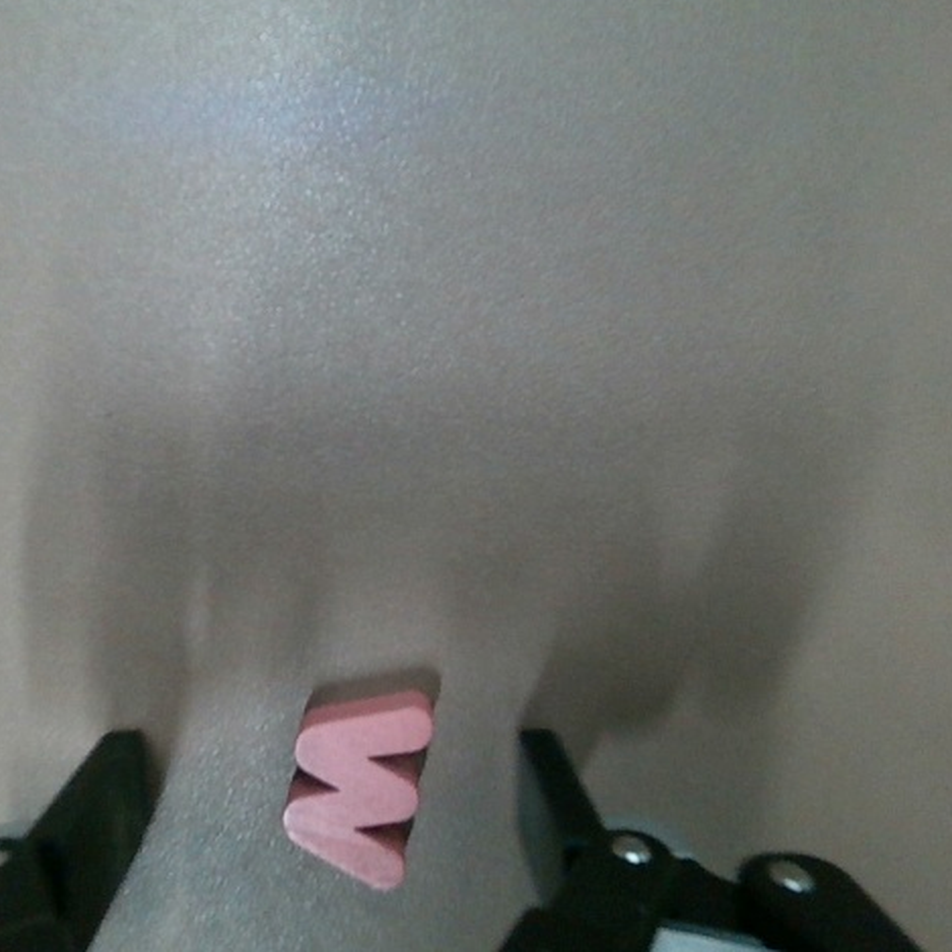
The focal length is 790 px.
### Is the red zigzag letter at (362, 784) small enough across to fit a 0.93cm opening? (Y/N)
N.

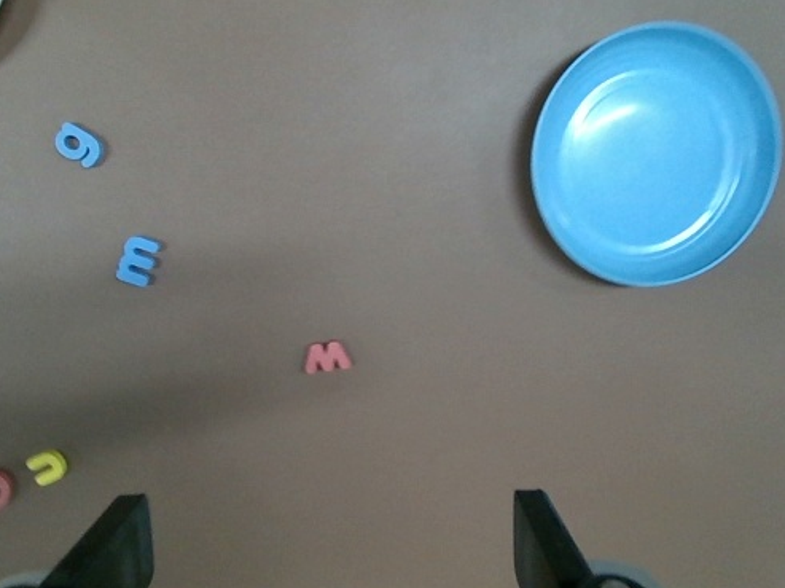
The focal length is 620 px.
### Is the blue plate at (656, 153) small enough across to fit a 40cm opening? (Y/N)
Y.

